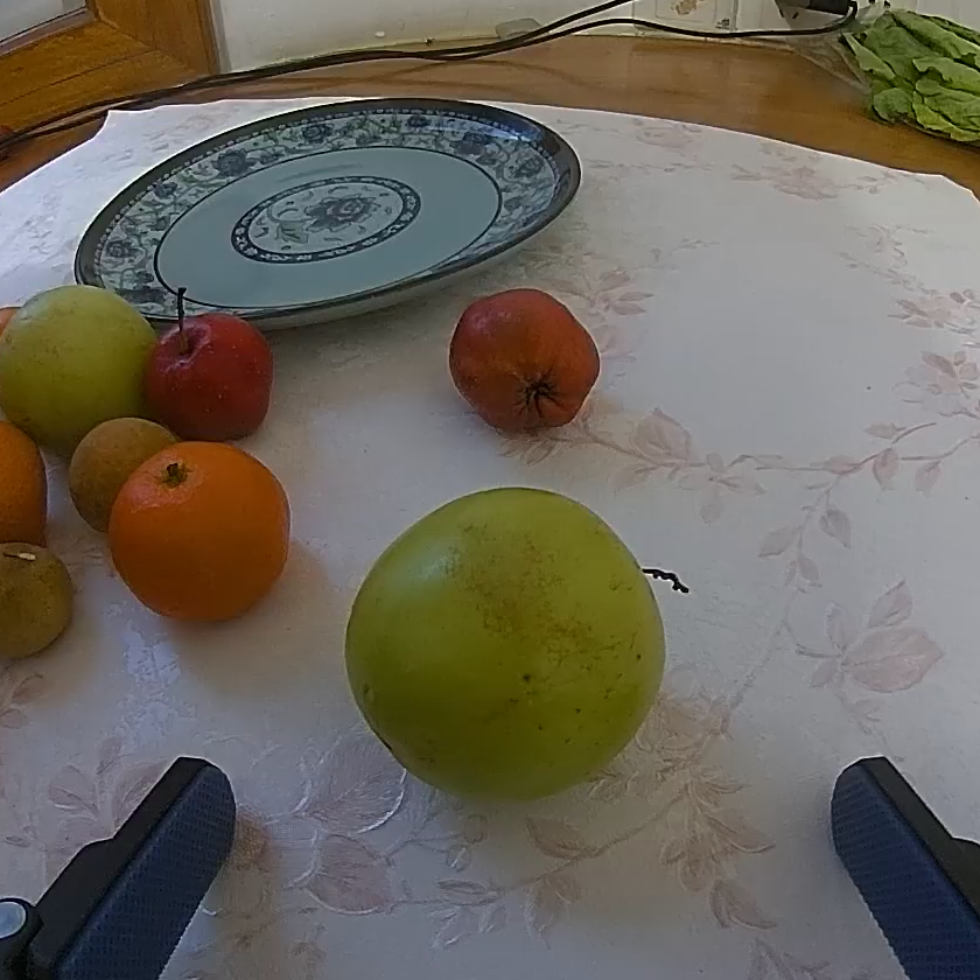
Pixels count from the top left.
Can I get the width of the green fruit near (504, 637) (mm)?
43 mm
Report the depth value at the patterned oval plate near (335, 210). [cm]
22.7 cm
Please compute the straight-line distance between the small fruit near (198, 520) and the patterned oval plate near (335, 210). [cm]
16.2 cm
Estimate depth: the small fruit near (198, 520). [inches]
4.5 in
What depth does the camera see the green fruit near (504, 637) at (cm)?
9.0 cm
